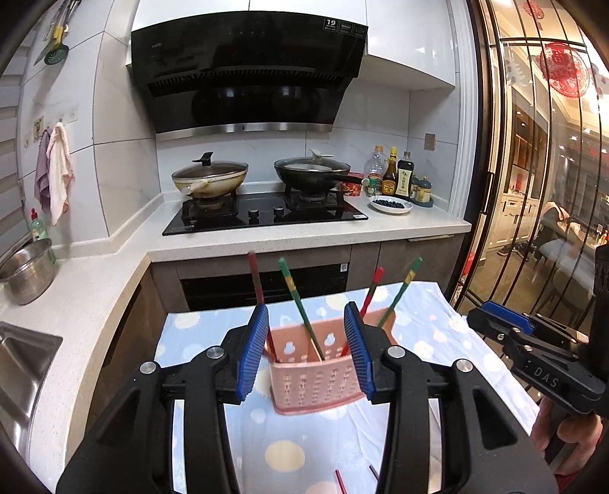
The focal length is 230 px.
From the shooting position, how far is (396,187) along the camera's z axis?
3.628 feet

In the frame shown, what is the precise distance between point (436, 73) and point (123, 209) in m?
1.434

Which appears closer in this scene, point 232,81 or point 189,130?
point 232,81

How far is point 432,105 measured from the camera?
97.7cm

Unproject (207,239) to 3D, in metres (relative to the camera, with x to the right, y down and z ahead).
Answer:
(-0.306, -0.024, 0.691)

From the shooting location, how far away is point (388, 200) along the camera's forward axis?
104.0cm

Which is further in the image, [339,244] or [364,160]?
[364,160]

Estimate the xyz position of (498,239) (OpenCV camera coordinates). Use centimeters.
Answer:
(257.2, -10.1, 234.0)

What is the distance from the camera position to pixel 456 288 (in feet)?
3.593

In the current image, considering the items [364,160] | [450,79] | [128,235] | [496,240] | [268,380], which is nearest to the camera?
[268,380]

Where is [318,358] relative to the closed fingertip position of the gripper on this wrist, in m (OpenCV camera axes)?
(0.018, 0.118, 0.162)

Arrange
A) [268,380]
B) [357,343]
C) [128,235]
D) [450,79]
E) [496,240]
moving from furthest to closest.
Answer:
1. [496,240]
2. [450,79]
3. [128,235]
4. [268,380]
5. [357,343]

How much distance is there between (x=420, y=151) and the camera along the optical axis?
1180 millimetres

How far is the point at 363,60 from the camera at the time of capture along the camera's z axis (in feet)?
2.410

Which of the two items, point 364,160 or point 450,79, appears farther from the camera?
point 364,160

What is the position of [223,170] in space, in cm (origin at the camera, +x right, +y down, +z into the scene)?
(-30.5, -28.8, 81.4)

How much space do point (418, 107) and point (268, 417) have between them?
1.542 m

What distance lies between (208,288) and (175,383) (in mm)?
730

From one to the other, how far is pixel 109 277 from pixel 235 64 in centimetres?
80.7

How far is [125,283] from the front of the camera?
1.491 ft

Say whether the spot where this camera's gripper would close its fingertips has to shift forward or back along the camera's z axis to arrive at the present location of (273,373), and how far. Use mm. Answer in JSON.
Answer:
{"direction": "forward", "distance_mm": 107}

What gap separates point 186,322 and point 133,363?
0.216 m

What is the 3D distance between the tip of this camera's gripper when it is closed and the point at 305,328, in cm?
17.3

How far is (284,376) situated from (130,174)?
3.003 ft

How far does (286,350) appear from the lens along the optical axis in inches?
11.70

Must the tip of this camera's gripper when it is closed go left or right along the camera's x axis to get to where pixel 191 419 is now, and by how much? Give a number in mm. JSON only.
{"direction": "left", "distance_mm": 33}

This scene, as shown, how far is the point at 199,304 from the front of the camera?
75.6 cm
